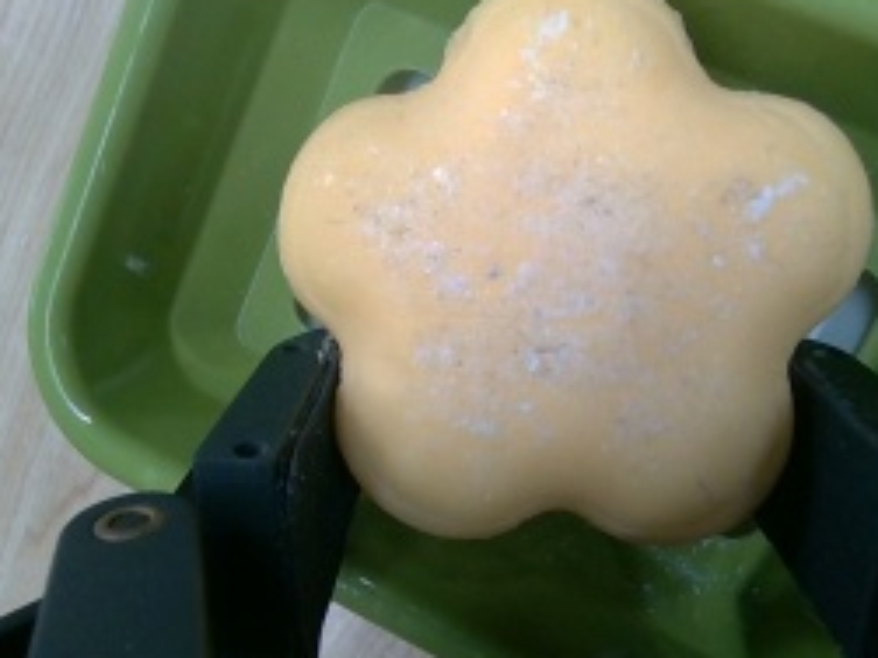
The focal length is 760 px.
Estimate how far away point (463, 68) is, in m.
0.07
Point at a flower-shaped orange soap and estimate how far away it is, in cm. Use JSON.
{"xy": [575, 222], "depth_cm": 6.6}
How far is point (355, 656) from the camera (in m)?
0.14
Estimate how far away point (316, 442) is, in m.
0.07
